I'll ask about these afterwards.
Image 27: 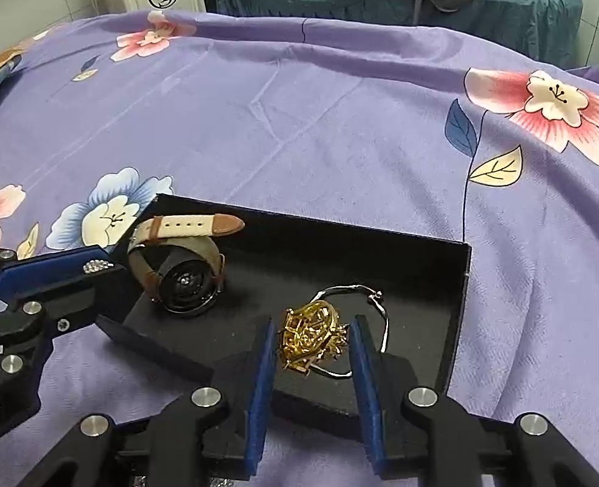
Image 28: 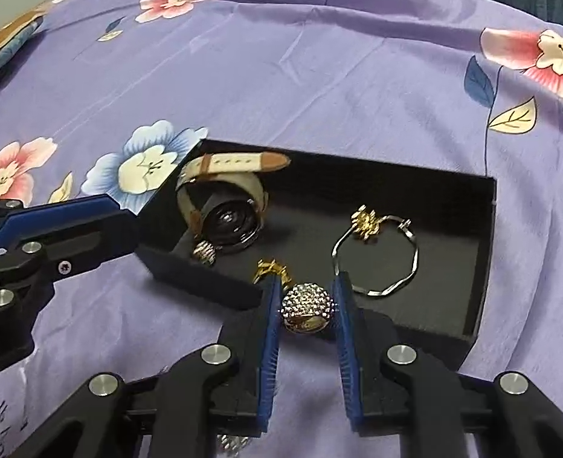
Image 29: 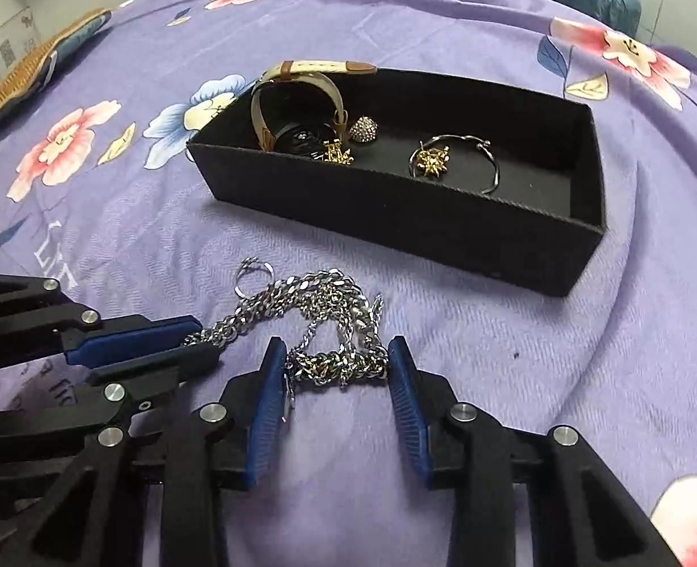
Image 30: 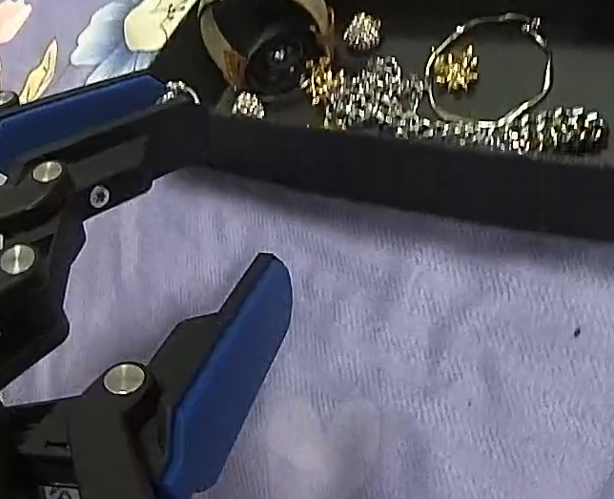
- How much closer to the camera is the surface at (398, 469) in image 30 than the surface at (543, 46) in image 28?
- 9.8 centimetres.
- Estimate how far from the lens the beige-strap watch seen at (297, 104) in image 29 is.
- 21.4 centimetres.
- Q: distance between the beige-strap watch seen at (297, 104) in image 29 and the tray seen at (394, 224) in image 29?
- 13.4 centimetres.
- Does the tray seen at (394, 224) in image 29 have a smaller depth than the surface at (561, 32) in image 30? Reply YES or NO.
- YES.
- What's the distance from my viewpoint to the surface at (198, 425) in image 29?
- 7.3 centimetres.
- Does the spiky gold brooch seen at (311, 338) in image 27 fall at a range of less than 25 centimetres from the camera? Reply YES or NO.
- YES.
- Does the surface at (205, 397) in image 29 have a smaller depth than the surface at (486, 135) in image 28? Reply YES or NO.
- YES.
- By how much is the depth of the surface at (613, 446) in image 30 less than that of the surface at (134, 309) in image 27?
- 8.9 centimetres.
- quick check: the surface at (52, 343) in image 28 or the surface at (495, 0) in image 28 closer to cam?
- The surface at (52, 343) in image 28.
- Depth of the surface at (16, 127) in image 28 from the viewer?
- 40.5 centimetres.
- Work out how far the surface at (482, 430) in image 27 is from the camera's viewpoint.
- 6.4 centimetres.
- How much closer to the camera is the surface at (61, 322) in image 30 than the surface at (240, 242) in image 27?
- 12.9 centimetres.
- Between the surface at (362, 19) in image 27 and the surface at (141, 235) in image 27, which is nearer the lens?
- The surface at (141, 235) in image 27.
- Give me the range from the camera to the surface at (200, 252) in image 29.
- 16.9 centimetres.
